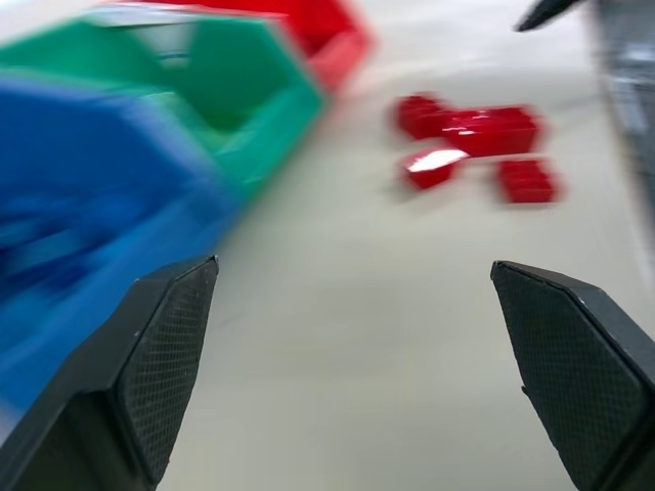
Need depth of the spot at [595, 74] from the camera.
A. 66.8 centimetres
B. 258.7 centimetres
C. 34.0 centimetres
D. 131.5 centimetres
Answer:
C
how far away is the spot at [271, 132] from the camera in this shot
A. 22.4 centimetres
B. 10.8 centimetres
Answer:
A
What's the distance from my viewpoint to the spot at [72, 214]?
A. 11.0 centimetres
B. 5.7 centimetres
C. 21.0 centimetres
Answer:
C
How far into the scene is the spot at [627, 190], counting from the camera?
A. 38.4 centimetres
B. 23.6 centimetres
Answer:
B
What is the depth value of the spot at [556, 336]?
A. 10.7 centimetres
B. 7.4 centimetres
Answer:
B
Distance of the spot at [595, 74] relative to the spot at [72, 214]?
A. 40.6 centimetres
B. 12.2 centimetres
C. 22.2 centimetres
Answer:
A
